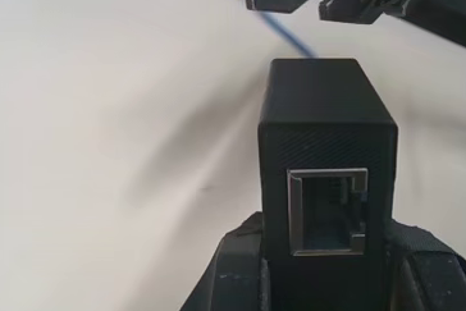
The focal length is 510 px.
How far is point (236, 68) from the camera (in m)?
0.349
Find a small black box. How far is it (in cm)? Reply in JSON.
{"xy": [327, 131], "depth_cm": 7.5}
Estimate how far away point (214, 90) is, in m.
0.315
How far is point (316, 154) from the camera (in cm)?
7.5
